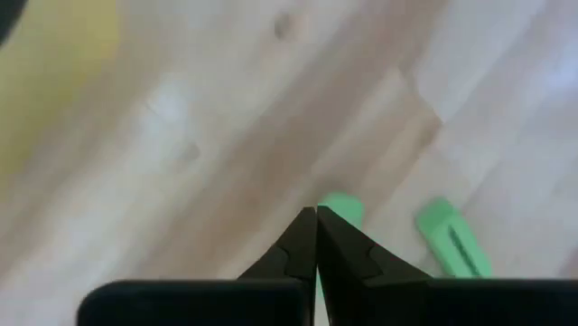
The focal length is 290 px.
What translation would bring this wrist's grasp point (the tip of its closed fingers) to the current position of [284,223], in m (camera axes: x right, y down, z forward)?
(-0.014, 0.011, 0.043)

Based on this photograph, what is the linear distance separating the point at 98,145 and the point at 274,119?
0.08 metres

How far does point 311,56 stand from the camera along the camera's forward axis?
0.15 meters

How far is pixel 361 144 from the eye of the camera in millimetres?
158

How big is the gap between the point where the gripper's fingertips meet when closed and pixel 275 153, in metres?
0.05

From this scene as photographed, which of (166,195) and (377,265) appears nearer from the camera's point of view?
(377,265)

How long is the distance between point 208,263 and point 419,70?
0.499 feet

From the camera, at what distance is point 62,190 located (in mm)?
129

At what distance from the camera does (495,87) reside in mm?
173

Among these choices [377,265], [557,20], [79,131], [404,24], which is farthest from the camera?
[557,20]

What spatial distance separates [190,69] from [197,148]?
0.04 meters

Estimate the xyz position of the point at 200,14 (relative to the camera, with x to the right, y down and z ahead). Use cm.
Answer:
(-4.2, -7.0, 13.4)

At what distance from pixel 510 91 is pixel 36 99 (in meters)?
0.25

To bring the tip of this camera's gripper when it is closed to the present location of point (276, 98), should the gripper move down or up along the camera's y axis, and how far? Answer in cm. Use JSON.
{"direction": "up", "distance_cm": 5.3}

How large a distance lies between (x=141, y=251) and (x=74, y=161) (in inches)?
1.98

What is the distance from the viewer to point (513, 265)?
0.19 metres

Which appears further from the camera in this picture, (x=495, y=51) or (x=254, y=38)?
(x=495, y=51)

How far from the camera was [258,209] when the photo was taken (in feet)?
0.49

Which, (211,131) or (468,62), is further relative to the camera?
(468,62)

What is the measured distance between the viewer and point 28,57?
0.395 ft

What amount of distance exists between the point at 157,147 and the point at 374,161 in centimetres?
11.1

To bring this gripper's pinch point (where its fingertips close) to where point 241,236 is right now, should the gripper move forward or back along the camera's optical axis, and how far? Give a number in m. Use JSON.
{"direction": "forward", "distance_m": 0.039}

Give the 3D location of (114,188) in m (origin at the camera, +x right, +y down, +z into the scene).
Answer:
(-0.081, 0.010, 0.133)

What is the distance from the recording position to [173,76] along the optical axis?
13.4cm

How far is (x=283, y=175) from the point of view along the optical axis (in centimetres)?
15.0

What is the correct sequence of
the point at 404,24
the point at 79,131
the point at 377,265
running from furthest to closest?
the point at 404,24 > the point at 79,131 > the point at 377,265

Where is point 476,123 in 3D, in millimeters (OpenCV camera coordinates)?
(110, -25, 173)
